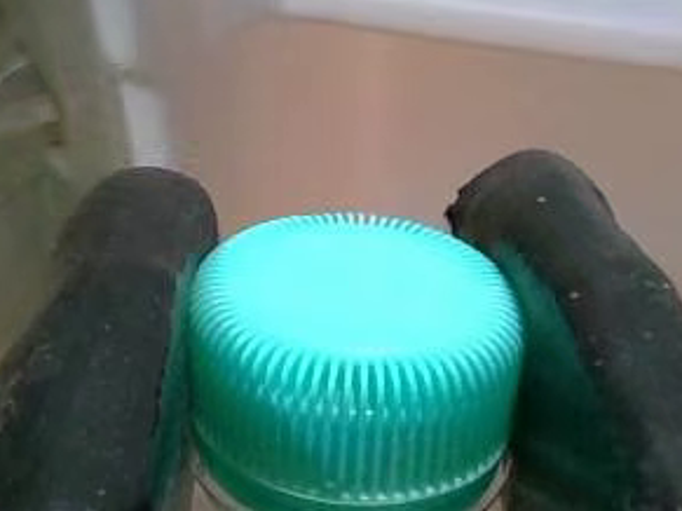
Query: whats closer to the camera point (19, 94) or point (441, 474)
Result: Point (441, 474).
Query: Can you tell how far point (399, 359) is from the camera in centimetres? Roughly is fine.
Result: 7 centimetres.
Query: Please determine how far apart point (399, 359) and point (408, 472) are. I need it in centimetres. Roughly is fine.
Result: 1 centimetre.
